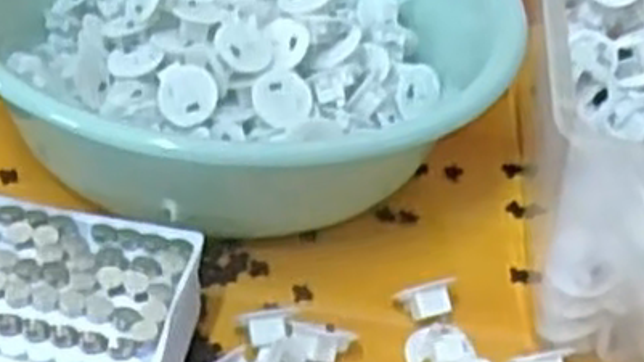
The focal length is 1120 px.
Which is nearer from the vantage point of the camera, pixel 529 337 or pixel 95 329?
pixel 95 329

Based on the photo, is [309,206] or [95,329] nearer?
[95,329]

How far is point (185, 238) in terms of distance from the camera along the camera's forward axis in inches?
18.85

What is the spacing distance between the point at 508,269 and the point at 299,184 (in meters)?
0.115

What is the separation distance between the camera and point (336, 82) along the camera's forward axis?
0.590m

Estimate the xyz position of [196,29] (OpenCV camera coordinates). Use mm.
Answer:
(-67, -81, 597)

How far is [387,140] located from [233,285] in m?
0.104

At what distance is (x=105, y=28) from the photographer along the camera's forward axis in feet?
1.961

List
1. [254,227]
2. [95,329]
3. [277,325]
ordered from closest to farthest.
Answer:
[95,329], [277,325], [254,227]

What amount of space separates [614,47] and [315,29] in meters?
0.155

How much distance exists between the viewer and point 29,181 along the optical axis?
1.859 ft

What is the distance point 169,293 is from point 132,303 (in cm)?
1.6

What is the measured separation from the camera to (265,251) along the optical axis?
551 mm

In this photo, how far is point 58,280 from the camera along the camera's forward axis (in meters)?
0.452

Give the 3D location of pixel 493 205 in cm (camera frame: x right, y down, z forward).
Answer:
(9.0, 1.2, 59.8)

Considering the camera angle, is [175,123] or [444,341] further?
[175,123]

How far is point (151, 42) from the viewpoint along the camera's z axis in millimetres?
593

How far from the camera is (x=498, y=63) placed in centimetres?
55.4

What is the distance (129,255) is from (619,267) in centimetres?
21.1

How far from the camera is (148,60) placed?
589 mm

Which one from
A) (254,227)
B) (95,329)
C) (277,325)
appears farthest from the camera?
(254,227)

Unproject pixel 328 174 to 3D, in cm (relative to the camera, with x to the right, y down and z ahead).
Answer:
(0.3, -0.3, 54.3)

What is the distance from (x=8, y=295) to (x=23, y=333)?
0.067 ft
